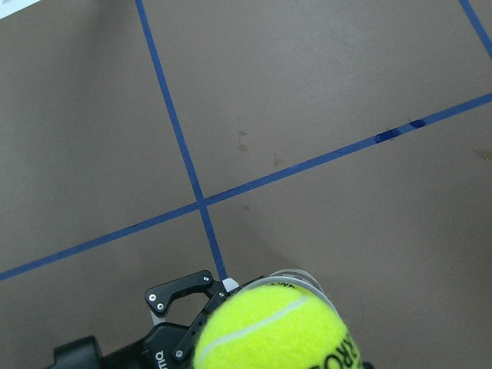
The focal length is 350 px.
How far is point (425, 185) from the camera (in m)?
0.408
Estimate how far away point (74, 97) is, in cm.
51.4
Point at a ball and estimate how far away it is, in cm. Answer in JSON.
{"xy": [270, 327], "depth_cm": 13.7}
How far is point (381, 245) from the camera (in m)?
0.404
